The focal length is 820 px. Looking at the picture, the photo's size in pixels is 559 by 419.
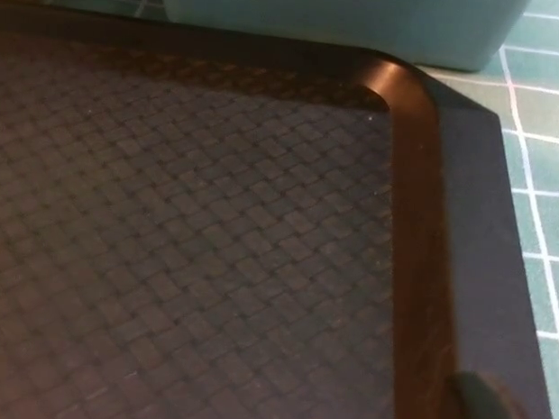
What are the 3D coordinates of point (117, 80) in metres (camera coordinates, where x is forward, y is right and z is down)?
(0.375, -0.075, -0.060)

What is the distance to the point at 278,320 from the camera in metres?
0.28

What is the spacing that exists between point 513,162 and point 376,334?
0.423ft

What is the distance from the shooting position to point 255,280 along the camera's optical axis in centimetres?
29.1

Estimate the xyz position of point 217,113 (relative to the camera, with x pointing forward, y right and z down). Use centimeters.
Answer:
(36.5, -2.8, -4.3)

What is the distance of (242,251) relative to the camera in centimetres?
30.2

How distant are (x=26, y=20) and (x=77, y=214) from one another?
0.14 meters

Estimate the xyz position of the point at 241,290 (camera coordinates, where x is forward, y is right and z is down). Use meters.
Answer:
(0.287, -0.014, 0.029)

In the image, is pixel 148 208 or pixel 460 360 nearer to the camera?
pixel 460 360

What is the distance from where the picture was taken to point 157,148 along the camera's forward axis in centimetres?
34.2

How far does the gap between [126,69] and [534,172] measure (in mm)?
190

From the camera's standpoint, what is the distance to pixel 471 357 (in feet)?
0.79

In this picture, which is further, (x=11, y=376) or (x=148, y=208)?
(x=148, y=208)

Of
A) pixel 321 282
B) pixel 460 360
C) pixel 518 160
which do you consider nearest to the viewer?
pixel 460 360

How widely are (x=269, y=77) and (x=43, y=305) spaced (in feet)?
0.55

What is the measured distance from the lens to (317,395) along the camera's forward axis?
0.846 feet

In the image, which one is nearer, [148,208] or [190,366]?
[190,366]

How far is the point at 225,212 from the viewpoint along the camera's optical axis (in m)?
0.32

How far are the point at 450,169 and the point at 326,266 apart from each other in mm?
58

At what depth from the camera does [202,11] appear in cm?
40.3

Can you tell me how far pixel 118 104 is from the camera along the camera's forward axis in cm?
36.1

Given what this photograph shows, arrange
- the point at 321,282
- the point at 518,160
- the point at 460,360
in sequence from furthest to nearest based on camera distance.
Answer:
1. the point at 518,160
2. the point at 321,282
3. the point at 460,360

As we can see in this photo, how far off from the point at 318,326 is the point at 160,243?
0.07 metres
